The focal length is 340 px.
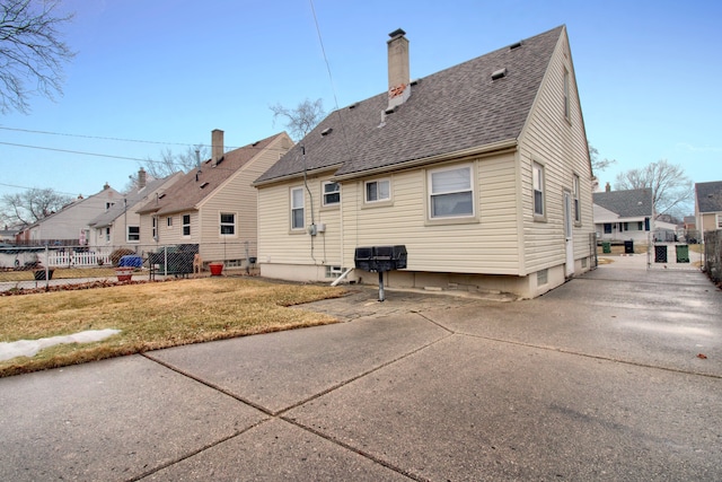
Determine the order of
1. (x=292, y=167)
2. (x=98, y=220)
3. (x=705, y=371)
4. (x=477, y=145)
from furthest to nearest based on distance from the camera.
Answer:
(x=98, y=220)
(x=292, y=167)
(x=477, y=145)
(x=705, y=371)

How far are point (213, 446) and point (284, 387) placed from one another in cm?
95

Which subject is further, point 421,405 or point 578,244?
point 578,244

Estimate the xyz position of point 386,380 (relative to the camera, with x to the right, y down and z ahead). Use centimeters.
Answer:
(24, 131, 323)

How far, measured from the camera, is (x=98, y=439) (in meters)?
2.29

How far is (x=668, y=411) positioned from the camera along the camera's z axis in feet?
8.57

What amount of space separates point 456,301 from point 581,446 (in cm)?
511

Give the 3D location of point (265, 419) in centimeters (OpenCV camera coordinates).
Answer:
(-70, 131, 253)

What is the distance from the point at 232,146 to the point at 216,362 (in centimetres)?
2017

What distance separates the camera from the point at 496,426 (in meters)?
2.40

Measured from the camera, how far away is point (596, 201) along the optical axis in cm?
4569

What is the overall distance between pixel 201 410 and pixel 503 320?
15.1ft

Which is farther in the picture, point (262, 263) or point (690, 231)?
point (690, 231)

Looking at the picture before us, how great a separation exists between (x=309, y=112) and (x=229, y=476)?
2669cm

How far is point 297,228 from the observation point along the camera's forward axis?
12.4 meters

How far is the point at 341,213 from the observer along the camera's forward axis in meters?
10.7

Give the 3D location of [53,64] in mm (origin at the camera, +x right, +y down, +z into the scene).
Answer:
(-8833, -5057, 9898)

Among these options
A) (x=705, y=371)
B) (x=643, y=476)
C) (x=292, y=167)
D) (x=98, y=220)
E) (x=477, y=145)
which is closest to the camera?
(x=643, y=476)

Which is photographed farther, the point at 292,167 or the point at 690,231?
the point at 690,231

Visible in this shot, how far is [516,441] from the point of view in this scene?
2205 millimetres

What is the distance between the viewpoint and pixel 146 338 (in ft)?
15.3

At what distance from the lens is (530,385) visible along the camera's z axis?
3.08 metres

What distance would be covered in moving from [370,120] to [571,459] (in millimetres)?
11903
